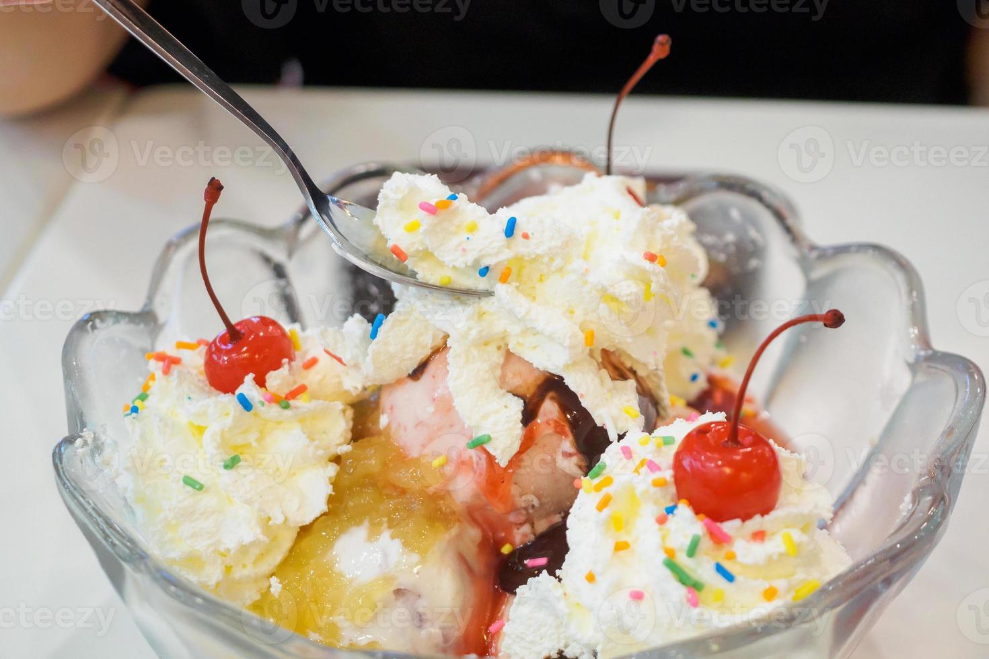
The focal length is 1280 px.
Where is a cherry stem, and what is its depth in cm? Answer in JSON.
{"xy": [206, 210], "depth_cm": 28.2}
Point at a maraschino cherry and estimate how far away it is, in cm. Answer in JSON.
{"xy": [239, 336], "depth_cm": 28.7}
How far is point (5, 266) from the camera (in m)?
0.380
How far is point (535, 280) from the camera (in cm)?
28.4
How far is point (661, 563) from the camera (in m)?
0.245
